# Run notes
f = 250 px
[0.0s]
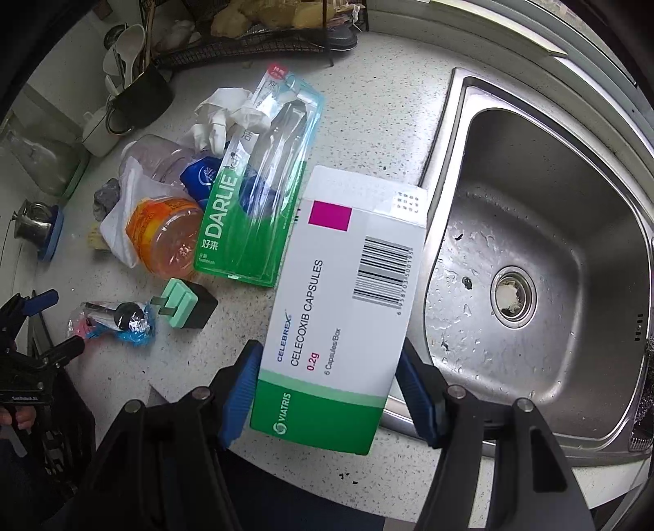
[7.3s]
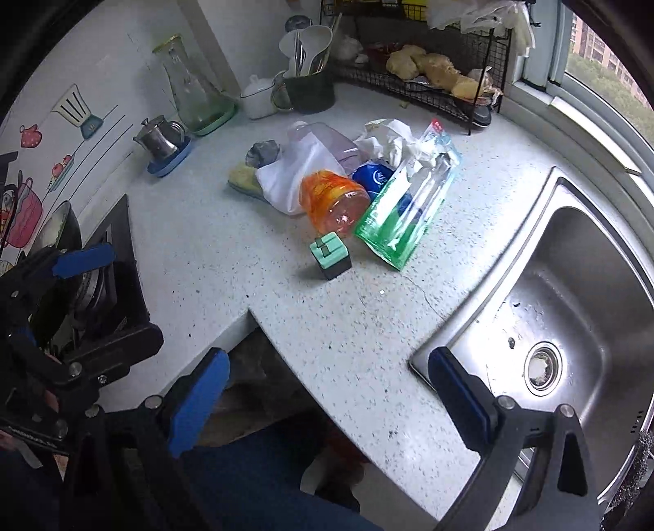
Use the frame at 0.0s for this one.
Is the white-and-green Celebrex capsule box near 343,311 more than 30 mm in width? Yes
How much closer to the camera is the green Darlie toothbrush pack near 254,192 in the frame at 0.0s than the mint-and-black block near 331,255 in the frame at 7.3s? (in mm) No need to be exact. 46 mm
